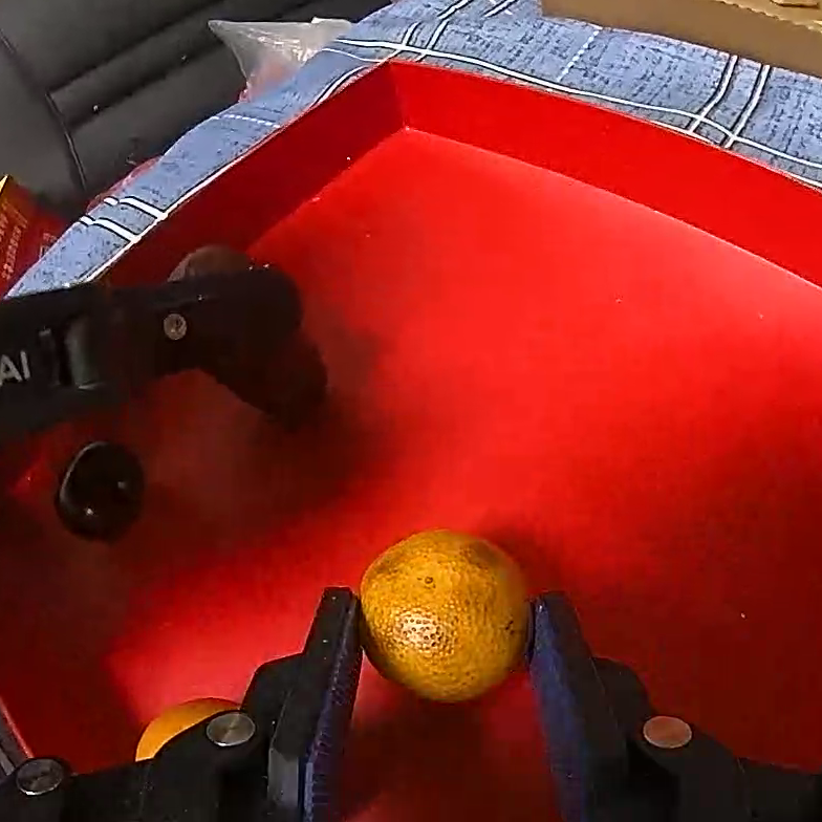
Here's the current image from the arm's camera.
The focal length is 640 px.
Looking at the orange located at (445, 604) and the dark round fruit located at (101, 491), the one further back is the dark round fruit.
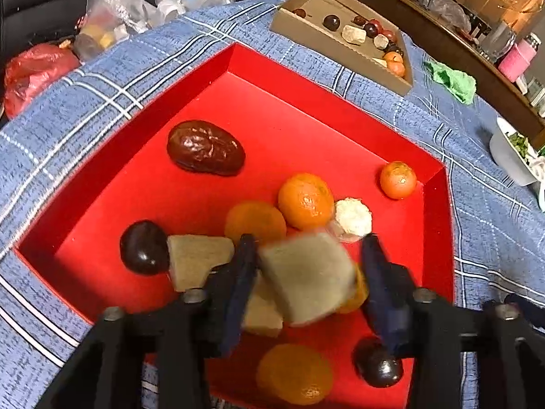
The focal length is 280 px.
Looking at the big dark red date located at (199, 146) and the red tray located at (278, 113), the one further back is the red tray.
